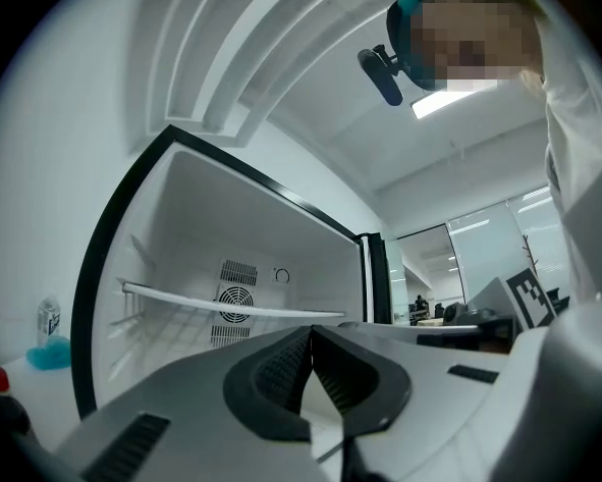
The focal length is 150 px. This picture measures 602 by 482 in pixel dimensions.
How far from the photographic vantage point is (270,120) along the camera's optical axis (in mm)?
1195

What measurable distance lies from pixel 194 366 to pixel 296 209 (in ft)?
0.714

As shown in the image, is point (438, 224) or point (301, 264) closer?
point (301, 264)

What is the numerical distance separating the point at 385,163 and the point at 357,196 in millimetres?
1001

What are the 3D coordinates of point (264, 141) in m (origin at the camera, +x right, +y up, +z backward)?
(-0.283, 0.766, -1.050)

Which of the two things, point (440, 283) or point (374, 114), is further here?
point (440, 283)

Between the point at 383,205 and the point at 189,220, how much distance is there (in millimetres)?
3038

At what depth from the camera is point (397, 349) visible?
59 millimetres

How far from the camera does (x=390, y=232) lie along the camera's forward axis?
2.379 metres

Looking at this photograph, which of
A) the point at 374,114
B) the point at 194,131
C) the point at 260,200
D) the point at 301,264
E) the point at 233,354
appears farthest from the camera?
the point at 374,114

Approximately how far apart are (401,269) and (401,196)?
1.332m

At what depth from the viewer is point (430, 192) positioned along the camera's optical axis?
2.075 m

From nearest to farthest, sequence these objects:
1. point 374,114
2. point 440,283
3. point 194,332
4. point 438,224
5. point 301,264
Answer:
point 194,332 < point 301,264 < point 374,114 < point 438,224 < point 440,283

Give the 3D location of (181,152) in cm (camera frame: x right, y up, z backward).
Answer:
(-13.5, 10.1, -13.6)

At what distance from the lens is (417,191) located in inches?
88.52

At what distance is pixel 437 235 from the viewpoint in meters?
2.220

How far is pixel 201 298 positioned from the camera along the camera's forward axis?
0.276m

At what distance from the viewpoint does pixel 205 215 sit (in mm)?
243

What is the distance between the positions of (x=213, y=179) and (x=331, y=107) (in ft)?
6.646

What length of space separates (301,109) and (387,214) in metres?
2.178

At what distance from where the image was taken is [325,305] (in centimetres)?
34.5

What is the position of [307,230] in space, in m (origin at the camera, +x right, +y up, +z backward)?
(0.011, 0.019, -0.286)

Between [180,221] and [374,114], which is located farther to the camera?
[374,114]
